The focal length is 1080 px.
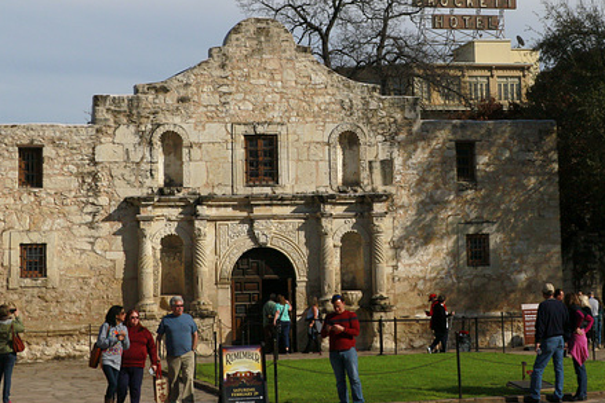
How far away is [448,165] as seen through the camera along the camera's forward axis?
27695 millimetres

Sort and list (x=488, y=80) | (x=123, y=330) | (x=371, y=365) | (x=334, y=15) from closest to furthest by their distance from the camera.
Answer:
(x=123, y=330) < (x=371, y=365) < (x=334, y=15) < (x=488, y=80)

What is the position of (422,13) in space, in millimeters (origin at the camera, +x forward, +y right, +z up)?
(41168, 4586, 7223)

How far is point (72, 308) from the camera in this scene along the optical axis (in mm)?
26121

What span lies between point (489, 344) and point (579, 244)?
4.47m

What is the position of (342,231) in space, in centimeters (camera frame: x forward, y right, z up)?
(2725, 101, -76)

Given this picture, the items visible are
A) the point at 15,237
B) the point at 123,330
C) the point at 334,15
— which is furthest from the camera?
the point at 334,15

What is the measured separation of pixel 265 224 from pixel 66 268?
16.0 ft

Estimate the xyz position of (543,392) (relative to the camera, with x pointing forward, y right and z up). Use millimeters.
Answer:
(16008, 3574, -2839)

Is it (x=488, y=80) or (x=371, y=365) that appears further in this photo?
(x=488, y=80)

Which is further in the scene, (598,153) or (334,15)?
(334,15)

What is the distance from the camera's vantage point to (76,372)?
2361 cm

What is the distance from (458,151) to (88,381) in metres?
11.9

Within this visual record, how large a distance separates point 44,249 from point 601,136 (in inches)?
566

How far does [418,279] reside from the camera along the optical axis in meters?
27.5

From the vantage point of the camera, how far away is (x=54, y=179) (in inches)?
1030

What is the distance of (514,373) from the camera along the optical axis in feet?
62.8

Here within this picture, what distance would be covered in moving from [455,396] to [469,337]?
901 centimetres

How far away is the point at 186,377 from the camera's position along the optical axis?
15437 millimetres

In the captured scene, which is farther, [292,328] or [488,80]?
[488,80]

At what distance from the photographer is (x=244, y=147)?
88.6ft

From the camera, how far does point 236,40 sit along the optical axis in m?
27.1

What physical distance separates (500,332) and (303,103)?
7732mm
